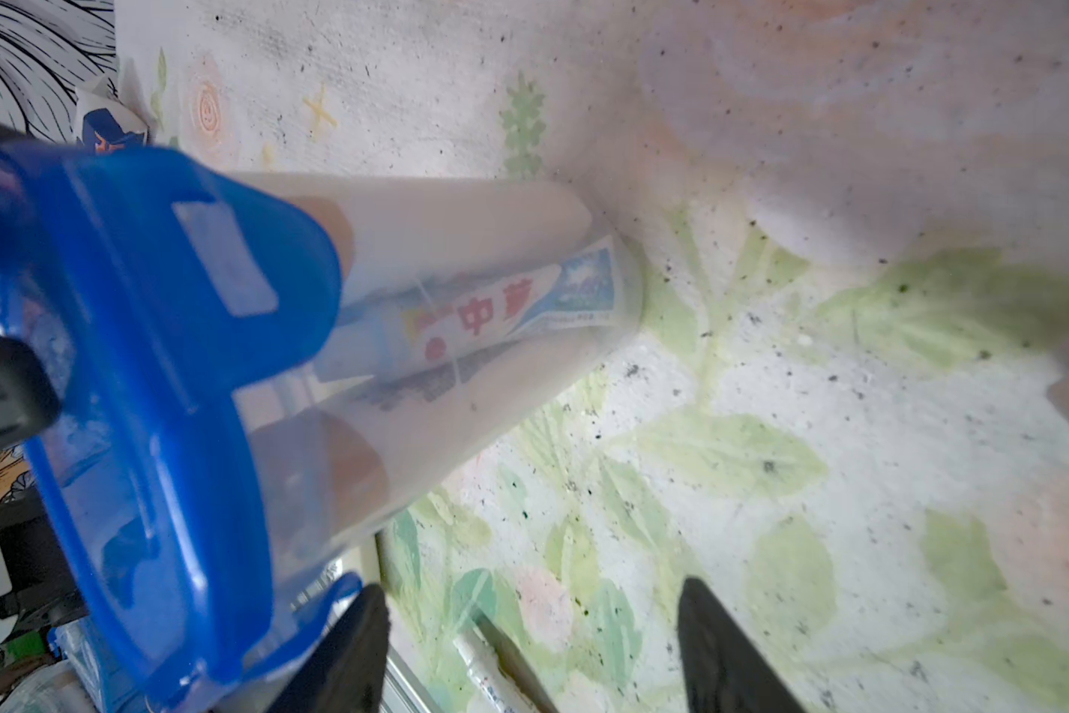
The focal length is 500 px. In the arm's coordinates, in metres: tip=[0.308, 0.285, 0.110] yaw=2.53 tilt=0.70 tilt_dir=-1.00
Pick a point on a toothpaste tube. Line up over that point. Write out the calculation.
Toothpaste tube: pixel (507, 312)
Spot straight below the gripper: (711, 423)
Error right in the image ~ -0.028 m
Error up in the image ~ 0.044 m
Image right, in the arm's axes = (cos(yaw), sin(yaw)) = (cos(2.53), sin(2.53)) = (-0.819, 0.574)
Image up, in the arm's axes = (-sin(yaw), cos(yaw)) = (-0.574, -0.819)
Move = error right * image right + error up * image up = -0.028 * (-0.819, 0.574) + 0.044 * (-0.574, -0.819) = (-0.002, -0.052) m
Target = tip + move = (0.308, 0.285) + (-0.002, -0.052) = (0.306, 0.233) m
Distance to move = sqrt((-0.002)**2 + (-0.052)**2) = 0.052 m
Lined up already (within 0.02 m)? 0.052 >= 0.02, so no
